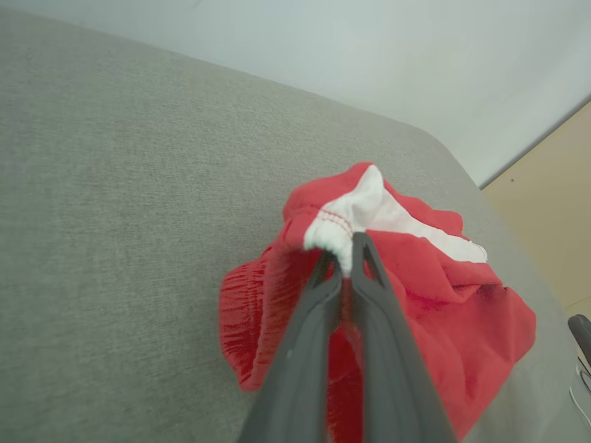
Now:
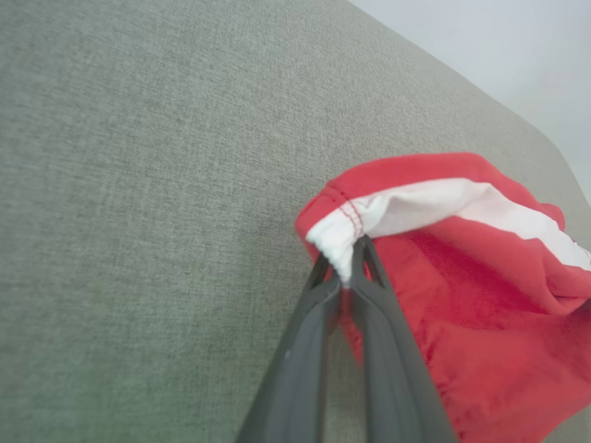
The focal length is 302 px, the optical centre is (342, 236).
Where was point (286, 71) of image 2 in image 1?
[66, 179]
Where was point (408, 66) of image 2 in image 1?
[250, 113]
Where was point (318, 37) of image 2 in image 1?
[119, 116]
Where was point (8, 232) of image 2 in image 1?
out of view
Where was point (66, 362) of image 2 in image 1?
out of view
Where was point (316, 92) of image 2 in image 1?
[114, 191]
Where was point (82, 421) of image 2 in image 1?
out of view
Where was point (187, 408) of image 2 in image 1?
out of view
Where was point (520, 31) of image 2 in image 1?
[372, 43]
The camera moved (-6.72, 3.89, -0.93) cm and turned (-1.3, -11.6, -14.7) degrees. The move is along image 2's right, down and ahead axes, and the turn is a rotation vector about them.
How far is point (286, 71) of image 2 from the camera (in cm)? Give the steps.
Match in image 1: (66, 179)
Lens distortion: too large to triangulate
Depth ≈ 19.5 cm
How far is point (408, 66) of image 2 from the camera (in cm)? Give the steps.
Match in image 1: (250, 113)
Lens distortion: small
Without the rotation = (250, 113) rotated by (1.3, 11.6, 14.7) degrees = (346, 97)
Parallax in x = 346 - 408 = -62 px
Pixels from centre = 346 - 342 = 4 px
Depth = (focal length × move right - pixels from centre × move ahead) / parallax = (302 × (-6.72) - 4 × (-0.93)) / (-62) = (-2029.44 - (-3.72)) / (-62) = -2025.72 / (-62) = 32.7 cm
